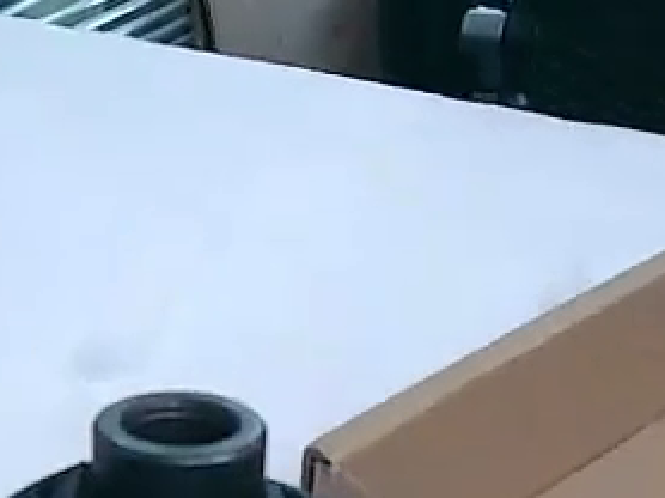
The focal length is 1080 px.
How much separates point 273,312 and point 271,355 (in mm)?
21

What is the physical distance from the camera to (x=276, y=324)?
29.2cm

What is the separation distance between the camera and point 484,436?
0.22 m

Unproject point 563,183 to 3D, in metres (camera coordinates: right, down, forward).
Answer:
(0.077, -0.022, 0.374)

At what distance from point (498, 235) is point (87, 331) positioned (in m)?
0.13

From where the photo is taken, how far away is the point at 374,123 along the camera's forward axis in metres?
0.42

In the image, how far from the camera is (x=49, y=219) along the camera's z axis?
34.4cm

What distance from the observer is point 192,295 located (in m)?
0.30

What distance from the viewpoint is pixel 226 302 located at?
301 millimetres

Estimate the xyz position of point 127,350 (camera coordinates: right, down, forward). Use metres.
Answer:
(-0.054, 0.027, 0.279)

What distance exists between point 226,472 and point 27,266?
0.22m

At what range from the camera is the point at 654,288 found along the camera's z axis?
0.825ft

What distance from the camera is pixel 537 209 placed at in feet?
1.17

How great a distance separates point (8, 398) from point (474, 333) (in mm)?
124

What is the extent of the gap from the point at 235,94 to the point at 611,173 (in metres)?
0.15

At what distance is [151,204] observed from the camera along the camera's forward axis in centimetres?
35.4

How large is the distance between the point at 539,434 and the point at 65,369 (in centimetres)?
11.8

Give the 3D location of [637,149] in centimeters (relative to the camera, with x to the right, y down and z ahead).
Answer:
(10.8, -3.5, 40.3)
